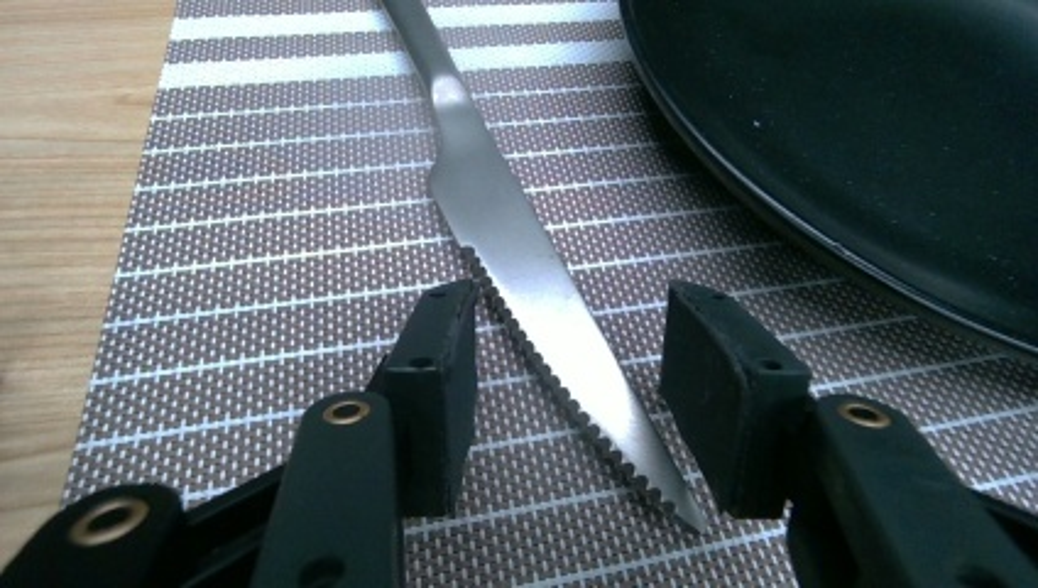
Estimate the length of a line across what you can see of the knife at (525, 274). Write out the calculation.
Physical size ~ 1.9 cm
Endpoints: (487, 296), (560, 255)
Apparent size = sqrt((560 - 487)**2 + (296 - 255)**2) = 84 px
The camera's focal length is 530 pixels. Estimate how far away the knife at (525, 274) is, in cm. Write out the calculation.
Distance from the camera = focal length * physical size / apparent size = 530 * 1.9 / 84 = 12.0 cm
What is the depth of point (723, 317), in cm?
8.1
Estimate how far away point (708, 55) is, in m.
0.154
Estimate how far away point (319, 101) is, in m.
0.148
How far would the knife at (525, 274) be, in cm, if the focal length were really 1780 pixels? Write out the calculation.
Distance from the camera = focal length * physical size / apparent size = 1780 * 1.9 / 84 = 40.3 cm
